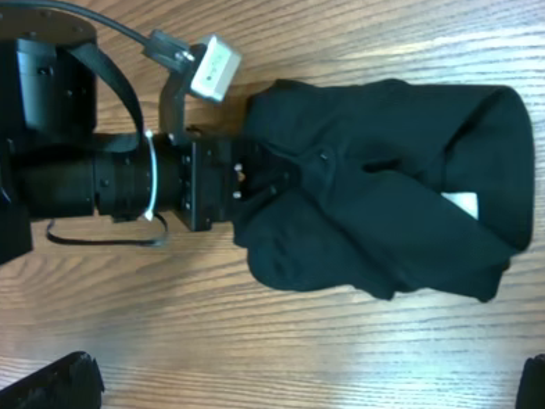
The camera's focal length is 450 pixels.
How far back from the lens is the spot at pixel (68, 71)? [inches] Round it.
9 inches
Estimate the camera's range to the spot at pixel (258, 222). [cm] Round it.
35 centimeters
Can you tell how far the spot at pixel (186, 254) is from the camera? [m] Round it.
0.46 meters
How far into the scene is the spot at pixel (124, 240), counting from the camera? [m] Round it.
0.49 meters
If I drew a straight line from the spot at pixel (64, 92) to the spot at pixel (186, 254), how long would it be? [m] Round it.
0.24 meters
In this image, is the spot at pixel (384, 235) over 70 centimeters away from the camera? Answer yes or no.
no
